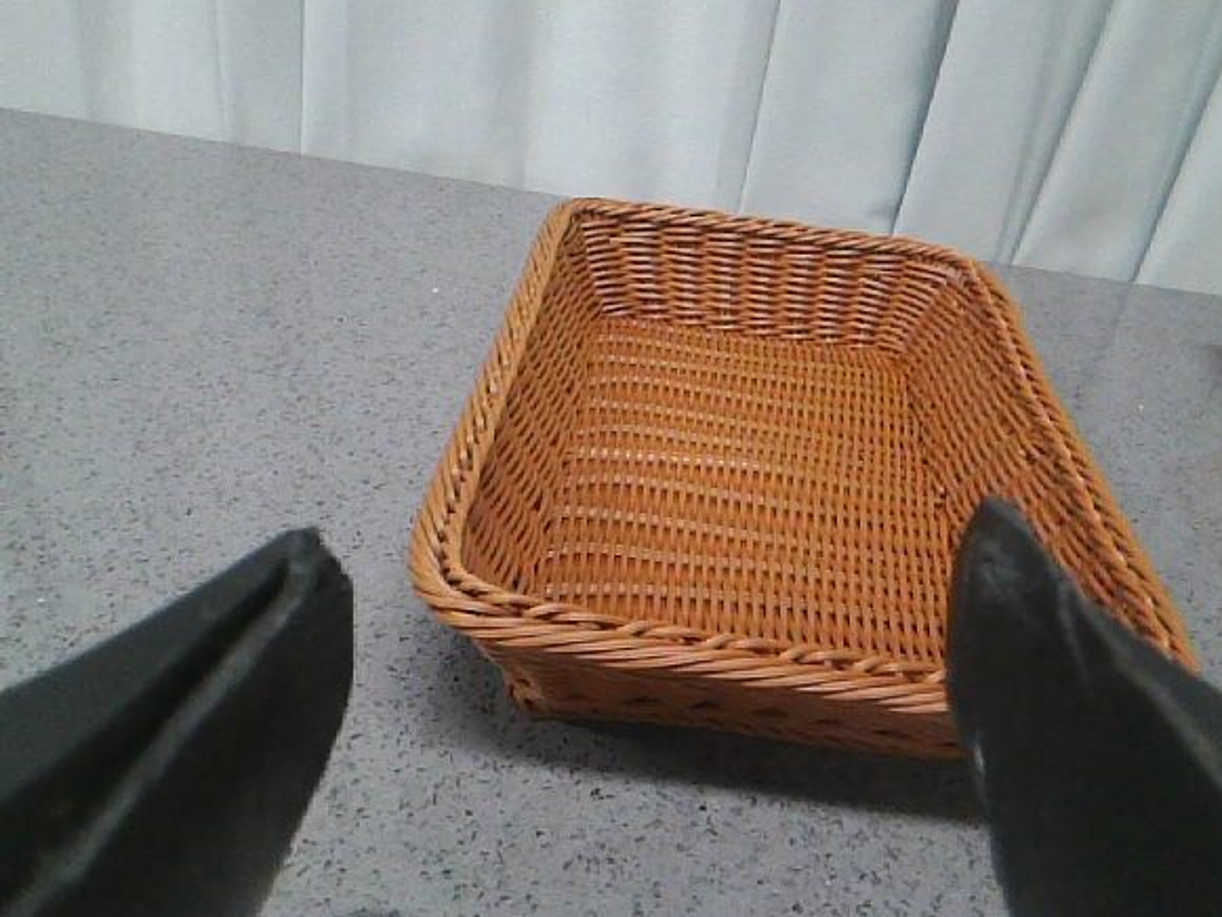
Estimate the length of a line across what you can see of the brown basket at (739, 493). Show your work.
Actual span: about 24.4 cm
Edge pixels: (449, 443), (1122, 516)
Apparent span = sqrt((1122 - 449)^2 + (516 - 443)^2) = 677 px
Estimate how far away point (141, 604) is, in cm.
35.8
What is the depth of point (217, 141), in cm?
74.2
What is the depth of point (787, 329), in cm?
58.3
